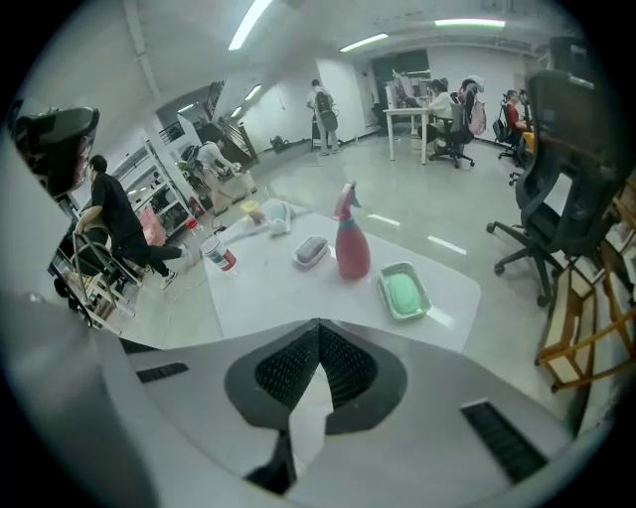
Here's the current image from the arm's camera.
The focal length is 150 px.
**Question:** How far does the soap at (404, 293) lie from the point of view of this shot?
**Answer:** approximately 285 mm

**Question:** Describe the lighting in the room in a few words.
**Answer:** Bright, from overhead strip lights

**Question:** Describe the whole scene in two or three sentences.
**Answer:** A wide-angle view shows a white table with a few household items on it, including a spray bottle and small dishes. Behind it is a large indoor workspace with a pale shiny floor, office chairs, shelves and desks. Several people are standing, moving about or sitting in the background.

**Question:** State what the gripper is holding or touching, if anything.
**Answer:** The gripper doesn't appear to be holding anything.

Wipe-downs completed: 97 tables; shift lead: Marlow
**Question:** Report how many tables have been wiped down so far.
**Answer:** 97 tables

